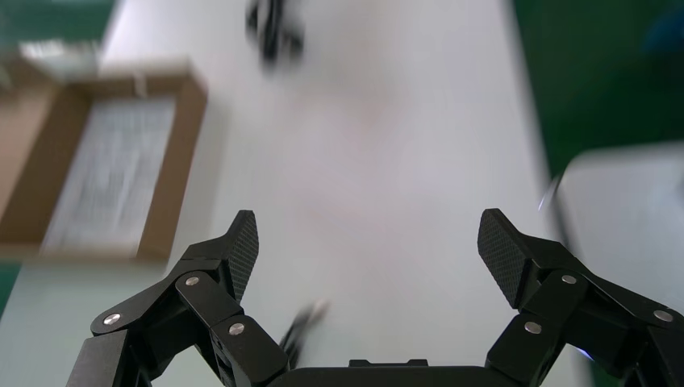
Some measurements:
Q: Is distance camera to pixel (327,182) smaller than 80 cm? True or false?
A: True
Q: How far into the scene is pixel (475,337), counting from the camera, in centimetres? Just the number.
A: 29.9
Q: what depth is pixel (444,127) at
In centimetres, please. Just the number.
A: 36.8
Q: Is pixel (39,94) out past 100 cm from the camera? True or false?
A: False
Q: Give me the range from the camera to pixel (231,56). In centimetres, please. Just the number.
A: 44.4
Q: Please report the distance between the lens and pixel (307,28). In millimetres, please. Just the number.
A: 438
